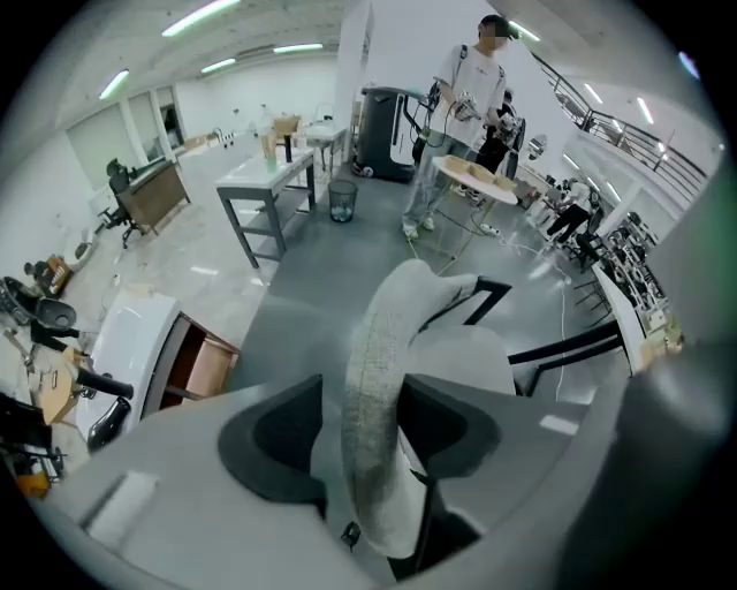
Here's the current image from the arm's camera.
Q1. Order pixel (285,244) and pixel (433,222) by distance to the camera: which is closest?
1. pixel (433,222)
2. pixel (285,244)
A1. 2

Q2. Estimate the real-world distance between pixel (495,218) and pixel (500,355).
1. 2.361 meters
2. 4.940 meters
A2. 1

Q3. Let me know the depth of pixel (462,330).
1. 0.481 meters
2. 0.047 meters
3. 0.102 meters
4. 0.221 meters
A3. 1

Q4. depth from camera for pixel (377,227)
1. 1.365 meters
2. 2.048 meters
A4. 1

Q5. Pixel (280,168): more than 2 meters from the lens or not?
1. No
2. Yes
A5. 1

